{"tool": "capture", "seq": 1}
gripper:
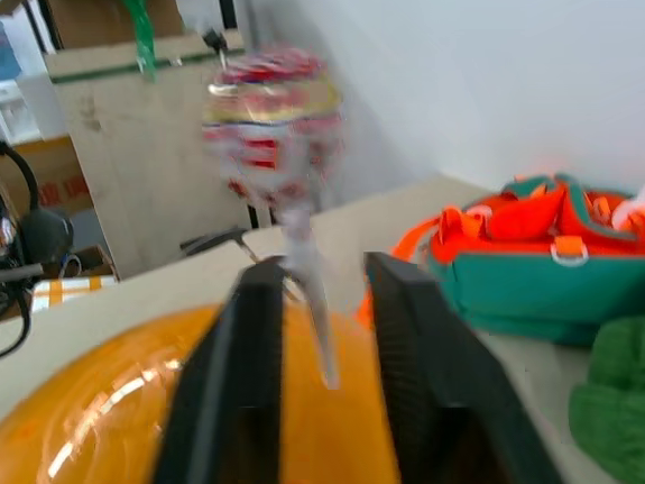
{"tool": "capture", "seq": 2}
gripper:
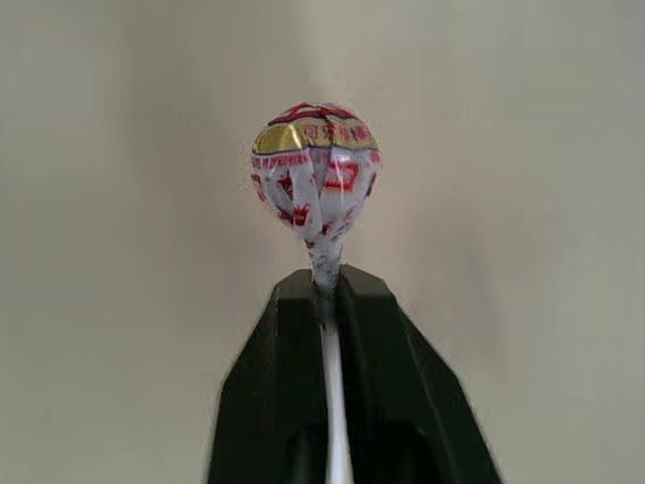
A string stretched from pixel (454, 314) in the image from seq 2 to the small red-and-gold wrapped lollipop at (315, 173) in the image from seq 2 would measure 6cm.
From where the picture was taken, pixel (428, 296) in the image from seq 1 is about 8cm away.
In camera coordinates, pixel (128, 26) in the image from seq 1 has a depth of 88cm.
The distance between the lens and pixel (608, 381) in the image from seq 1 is 33cm.
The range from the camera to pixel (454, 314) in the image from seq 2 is 12cm.
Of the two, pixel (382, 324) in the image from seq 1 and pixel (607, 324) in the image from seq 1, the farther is pixel (607, 324) in the image from seq 1.
